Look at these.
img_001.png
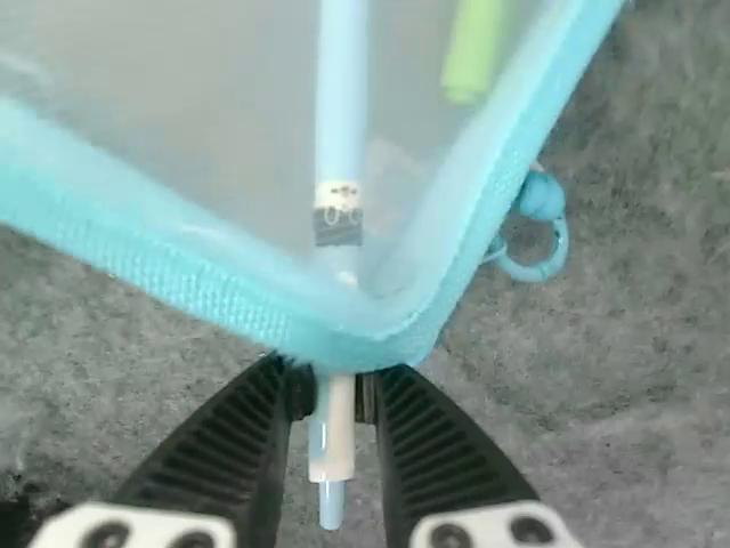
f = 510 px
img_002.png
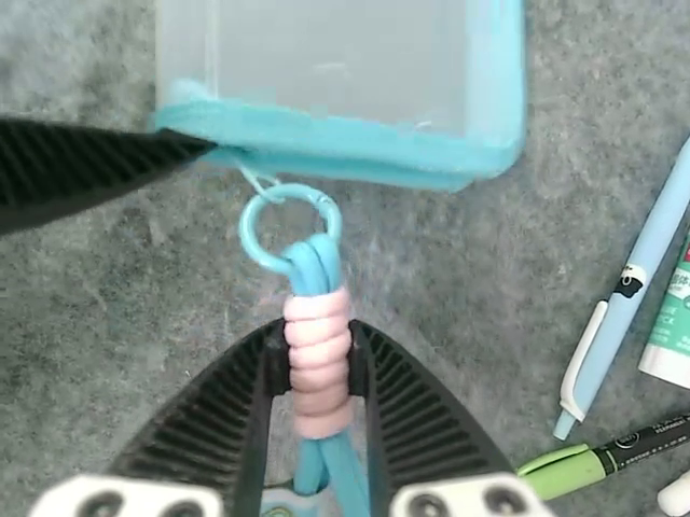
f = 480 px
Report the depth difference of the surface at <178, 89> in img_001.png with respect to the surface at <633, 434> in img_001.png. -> -6.8 cm
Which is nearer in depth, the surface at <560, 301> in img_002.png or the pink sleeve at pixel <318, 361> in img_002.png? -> The pink sleeve at pixel <318, 361> in img_002.png
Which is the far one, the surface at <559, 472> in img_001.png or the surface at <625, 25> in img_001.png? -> The surface at <559, 472> in img_001.png
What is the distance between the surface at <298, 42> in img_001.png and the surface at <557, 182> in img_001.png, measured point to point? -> 9.7 cm
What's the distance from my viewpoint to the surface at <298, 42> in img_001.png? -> 15.1 cm
